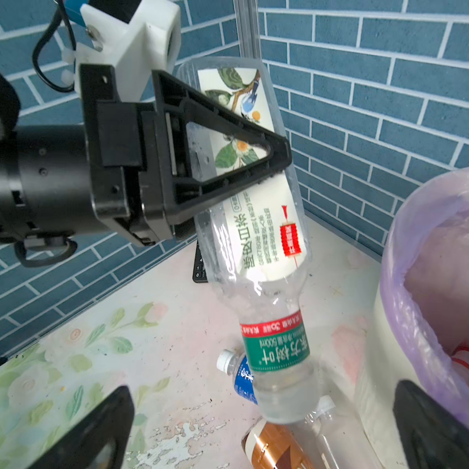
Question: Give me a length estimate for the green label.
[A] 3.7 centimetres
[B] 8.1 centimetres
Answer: [A]

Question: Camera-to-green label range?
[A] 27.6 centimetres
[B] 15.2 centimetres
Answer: [B]

